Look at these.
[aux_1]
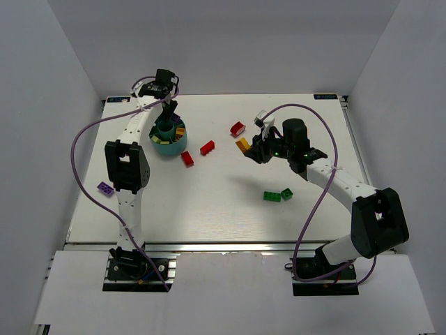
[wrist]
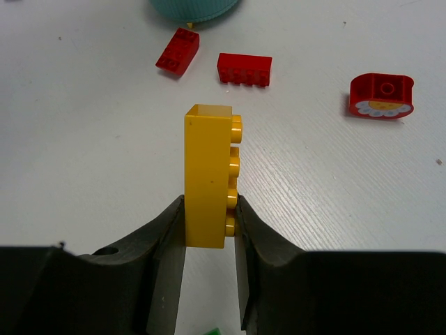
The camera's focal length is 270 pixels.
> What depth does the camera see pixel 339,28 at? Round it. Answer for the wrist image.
35 centimetres
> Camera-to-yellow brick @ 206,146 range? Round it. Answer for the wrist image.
11 centimetres
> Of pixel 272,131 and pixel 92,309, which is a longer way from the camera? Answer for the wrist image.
pixel 272,131
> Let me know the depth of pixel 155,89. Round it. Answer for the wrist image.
36 centimetres
